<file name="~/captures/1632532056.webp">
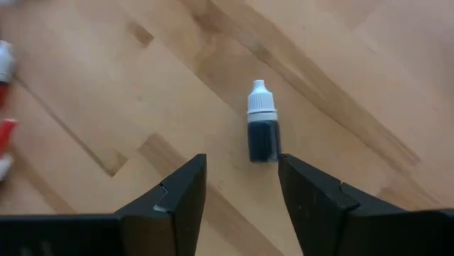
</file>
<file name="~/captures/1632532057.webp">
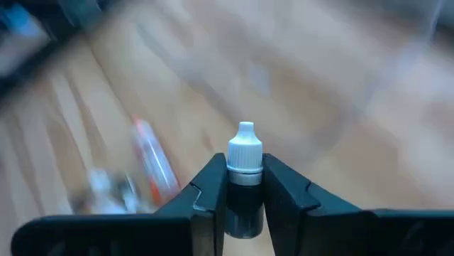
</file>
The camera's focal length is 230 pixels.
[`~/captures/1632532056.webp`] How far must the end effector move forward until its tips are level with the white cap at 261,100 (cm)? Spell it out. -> Four centimetres.
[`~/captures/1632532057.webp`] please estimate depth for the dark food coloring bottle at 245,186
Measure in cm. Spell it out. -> Nine centimetres.
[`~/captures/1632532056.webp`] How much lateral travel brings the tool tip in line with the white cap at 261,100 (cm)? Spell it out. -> One centimetre to the right.
